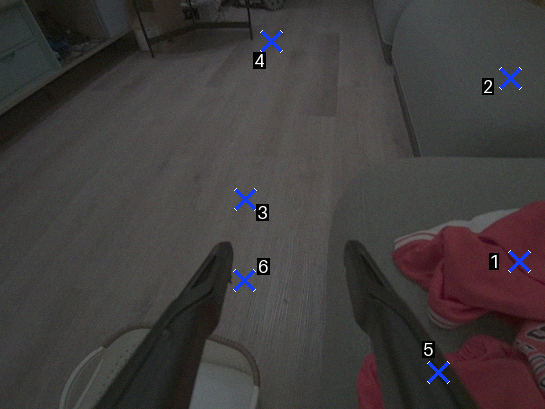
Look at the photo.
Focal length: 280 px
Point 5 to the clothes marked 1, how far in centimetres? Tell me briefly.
About 25.3 cm, straight-line.
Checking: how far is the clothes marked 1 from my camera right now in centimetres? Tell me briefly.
Close to 23.9 cm.
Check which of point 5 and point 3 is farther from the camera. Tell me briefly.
Point 3 is the more distant one.
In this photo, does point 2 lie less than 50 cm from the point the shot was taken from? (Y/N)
N
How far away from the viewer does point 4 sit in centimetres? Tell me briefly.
It's about 205.8 cm away.
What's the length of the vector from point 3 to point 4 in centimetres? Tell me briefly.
Straight line: 161.5 cm.
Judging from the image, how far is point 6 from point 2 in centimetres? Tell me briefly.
Somewhere around 79.6 cm.
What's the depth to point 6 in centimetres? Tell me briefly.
Roughly 73.7 cm.
